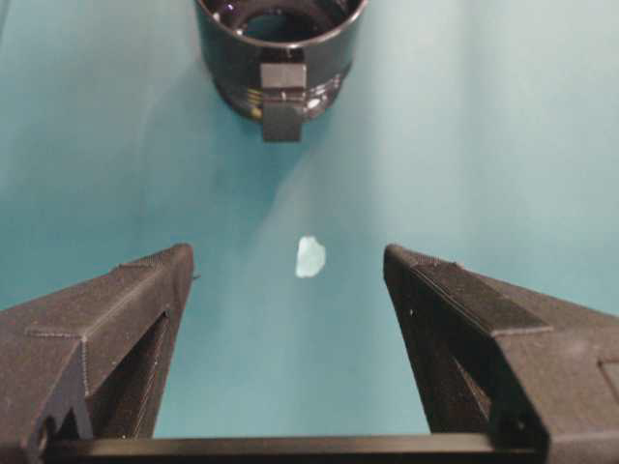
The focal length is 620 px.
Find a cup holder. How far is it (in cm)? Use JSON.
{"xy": [281, 48], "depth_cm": 21.6}
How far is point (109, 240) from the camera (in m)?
0.263
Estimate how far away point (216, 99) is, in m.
0.288
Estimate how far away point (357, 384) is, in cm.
24.9
